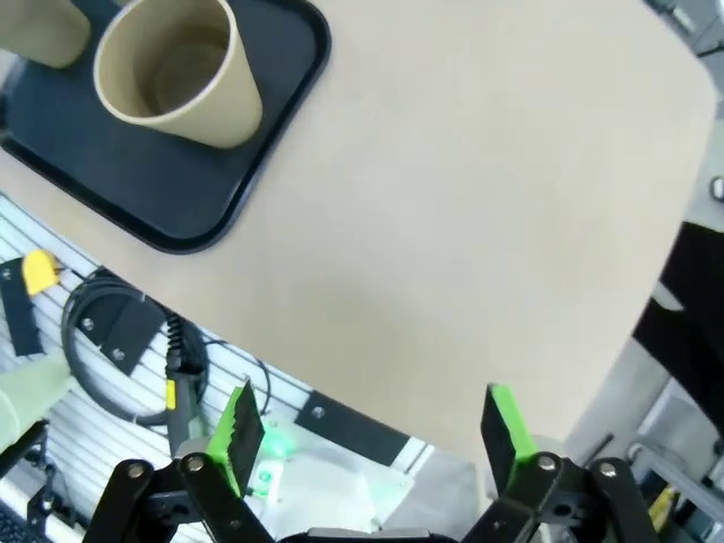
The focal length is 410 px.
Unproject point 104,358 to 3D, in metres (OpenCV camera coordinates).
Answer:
(-0.371, 0.106, 0.490)

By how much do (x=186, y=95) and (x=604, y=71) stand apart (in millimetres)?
432

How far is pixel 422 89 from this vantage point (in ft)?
1.14

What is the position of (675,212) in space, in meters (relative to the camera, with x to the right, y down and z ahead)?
(0.369, -0.084, 0.389)

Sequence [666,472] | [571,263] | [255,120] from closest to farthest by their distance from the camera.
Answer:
[255,120], [571,263], [666,472]

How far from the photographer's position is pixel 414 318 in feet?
1.24

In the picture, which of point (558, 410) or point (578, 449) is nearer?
point (558, 410)

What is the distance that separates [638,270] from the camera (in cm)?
39.5

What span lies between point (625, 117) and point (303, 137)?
34.7 cm

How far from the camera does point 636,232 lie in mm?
388

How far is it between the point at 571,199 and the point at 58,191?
0.52m

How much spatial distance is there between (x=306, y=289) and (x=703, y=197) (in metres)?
1.84

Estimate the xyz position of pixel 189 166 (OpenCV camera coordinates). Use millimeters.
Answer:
(-159, -103, 334)

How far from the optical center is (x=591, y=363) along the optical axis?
0.41 metres

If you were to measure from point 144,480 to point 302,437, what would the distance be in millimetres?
473

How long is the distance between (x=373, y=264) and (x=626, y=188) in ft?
0.95

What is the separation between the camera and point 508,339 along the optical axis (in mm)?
391

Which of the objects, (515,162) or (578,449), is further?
(578,449)

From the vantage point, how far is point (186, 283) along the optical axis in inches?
13.92

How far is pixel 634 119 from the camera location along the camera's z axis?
36.8 centimetres

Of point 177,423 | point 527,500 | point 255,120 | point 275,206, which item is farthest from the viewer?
point 177,423

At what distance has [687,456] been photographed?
149.7 cm

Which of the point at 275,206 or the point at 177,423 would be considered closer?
the point at 275,206
